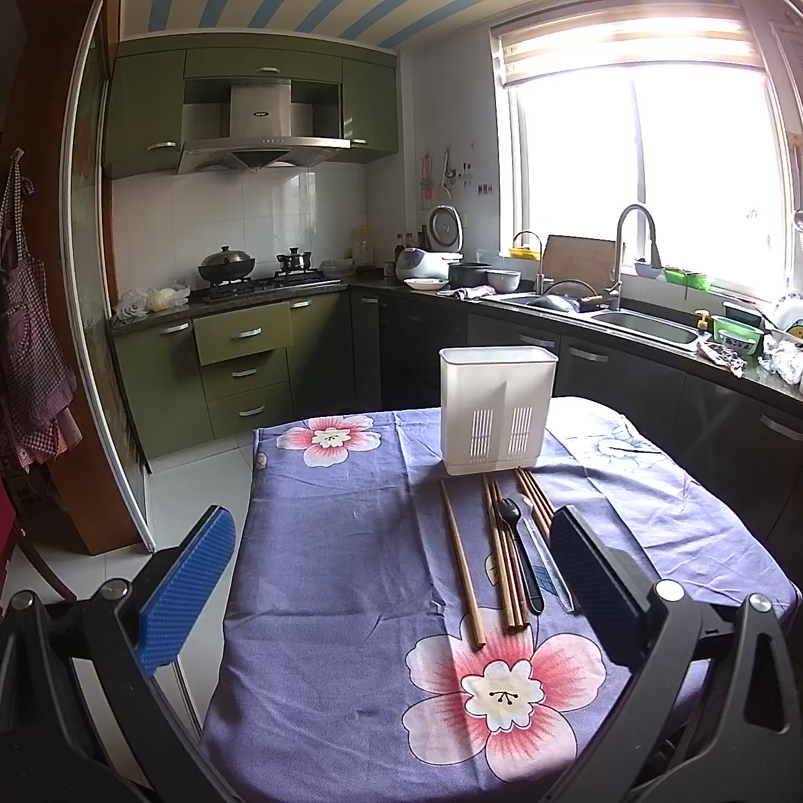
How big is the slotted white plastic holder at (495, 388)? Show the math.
Real size ≈ 16.6 cm
Edges: (498, 346), (499, 469)
Apparent size = √((499 − 498)² + (469 − 346)²) = 123 px
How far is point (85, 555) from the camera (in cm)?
113.7
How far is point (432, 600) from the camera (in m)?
0.318
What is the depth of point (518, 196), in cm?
173.8
